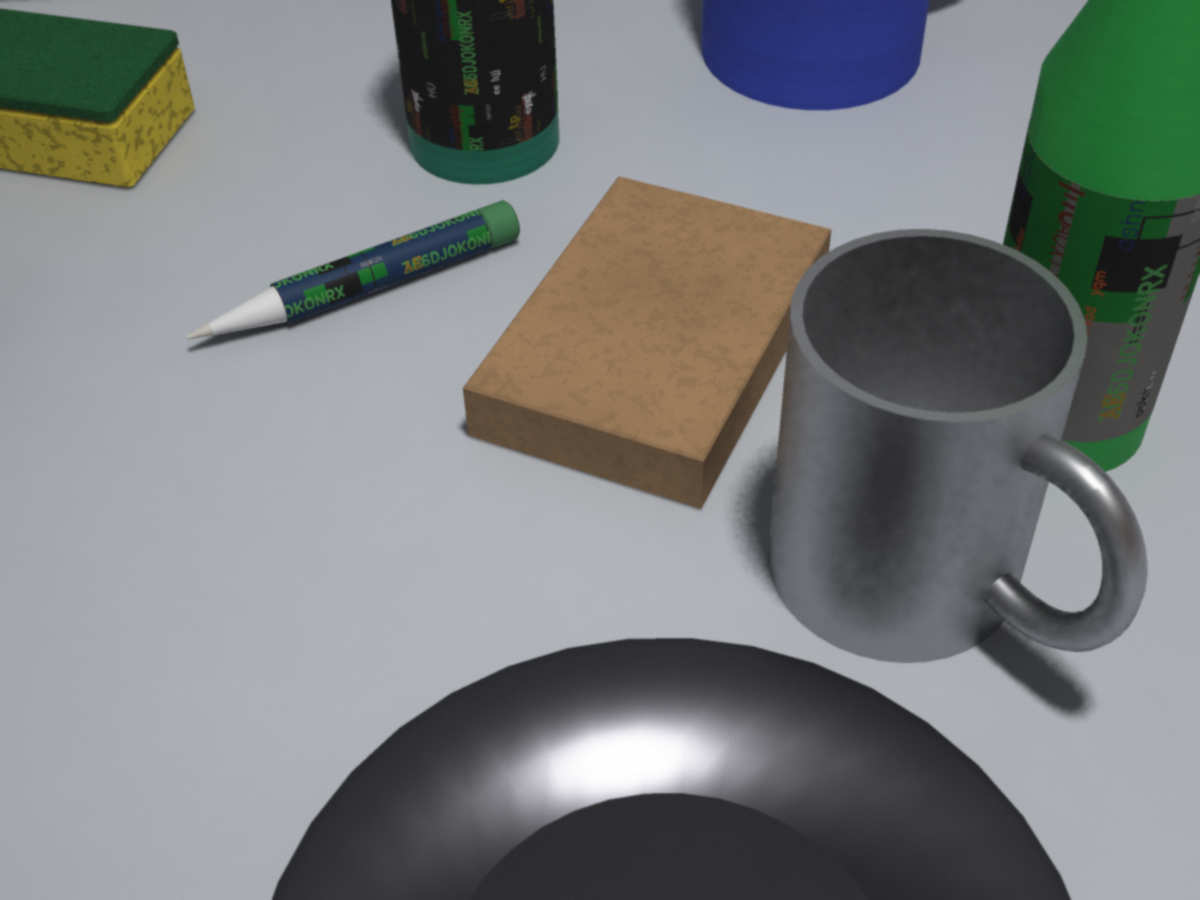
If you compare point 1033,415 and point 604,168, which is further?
point 604,168

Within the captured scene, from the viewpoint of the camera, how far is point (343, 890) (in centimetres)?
35.1

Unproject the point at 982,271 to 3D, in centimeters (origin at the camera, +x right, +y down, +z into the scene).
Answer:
(9.9, -4.6, 39.1)

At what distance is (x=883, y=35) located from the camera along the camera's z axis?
1.882ft

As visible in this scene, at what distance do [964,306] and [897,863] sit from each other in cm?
14.5

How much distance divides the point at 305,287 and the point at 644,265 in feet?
0.369

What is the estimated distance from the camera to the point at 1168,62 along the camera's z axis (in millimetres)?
361

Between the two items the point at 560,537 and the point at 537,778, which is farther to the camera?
the point at 560,537

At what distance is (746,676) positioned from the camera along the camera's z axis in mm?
390

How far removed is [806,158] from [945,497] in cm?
24.1

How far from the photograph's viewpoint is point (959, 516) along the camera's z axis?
36.5 centimetres

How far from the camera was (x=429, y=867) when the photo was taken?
359mm

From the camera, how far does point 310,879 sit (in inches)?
13.85

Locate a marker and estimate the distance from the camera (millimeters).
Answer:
(371, 270), 509 millimeters

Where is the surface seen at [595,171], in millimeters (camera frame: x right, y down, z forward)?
(-2, -104, 566)

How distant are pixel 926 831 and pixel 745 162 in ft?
0.946

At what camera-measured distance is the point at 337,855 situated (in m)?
0.357

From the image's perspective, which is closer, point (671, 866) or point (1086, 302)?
point (671, 866)
